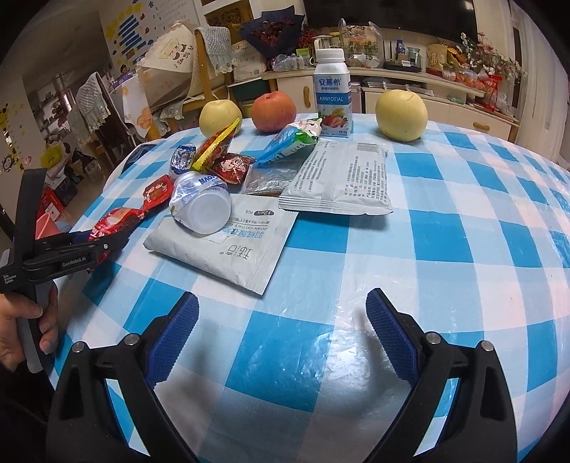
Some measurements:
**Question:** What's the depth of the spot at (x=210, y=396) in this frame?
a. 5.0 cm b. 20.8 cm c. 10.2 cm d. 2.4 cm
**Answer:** c

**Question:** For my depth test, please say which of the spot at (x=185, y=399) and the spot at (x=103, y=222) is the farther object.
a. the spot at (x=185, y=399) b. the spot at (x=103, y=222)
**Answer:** b

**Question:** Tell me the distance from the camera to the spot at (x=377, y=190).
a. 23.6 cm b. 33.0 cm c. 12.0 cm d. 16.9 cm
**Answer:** d

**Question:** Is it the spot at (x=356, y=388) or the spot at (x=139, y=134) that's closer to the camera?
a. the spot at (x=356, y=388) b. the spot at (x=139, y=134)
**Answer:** a

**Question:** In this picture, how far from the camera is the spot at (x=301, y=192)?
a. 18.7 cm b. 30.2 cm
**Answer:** a

